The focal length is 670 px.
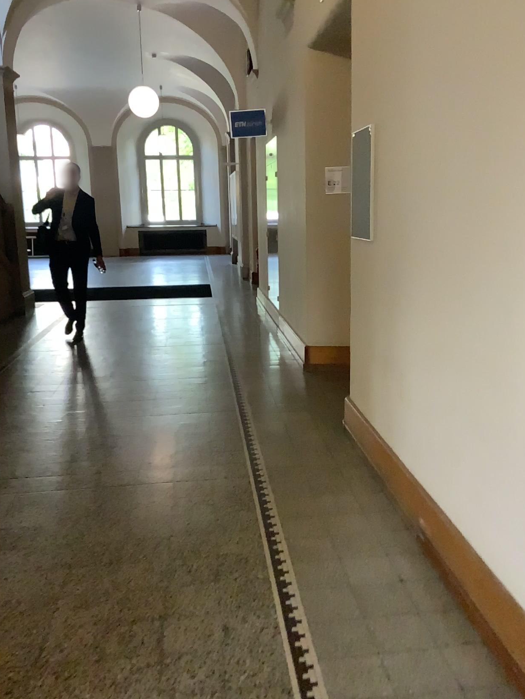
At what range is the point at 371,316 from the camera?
12.2ft

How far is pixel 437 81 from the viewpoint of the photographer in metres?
2.51

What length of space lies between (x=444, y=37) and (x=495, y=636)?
2080mm

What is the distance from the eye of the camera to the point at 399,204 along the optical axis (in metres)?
3.09

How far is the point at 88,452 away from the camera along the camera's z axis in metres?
4.04

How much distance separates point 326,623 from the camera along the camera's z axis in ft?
7.75

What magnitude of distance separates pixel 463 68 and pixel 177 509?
7.48ft

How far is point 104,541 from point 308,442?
153 centimetres

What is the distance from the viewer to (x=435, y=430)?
9.16 ft

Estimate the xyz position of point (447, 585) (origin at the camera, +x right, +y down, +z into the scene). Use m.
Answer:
(0.69, 0.88, 2.54)

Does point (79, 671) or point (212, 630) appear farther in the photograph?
point (212, 630)

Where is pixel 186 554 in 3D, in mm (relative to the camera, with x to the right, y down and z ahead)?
(-314, 852, 2850)

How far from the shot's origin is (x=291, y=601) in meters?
2.49

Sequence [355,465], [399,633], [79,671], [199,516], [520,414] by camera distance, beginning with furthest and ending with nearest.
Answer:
[355,465] > [199,516] > [399,633] > [79,671] > [520,414]

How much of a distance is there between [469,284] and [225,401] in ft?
9.55

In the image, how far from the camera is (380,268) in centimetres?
346

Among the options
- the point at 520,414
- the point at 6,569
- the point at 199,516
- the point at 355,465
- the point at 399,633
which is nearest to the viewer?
the point at 520,414

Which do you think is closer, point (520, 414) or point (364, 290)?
point (520, 414)

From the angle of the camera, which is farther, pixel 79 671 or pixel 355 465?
pixel 355 465

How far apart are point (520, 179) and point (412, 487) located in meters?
1.61

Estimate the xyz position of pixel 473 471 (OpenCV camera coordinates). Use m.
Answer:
(0.75, 0.43, 2.40)

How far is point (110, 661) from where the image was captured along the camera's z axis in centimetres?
220

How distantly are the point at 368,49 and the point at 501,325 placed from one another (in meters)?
2.09
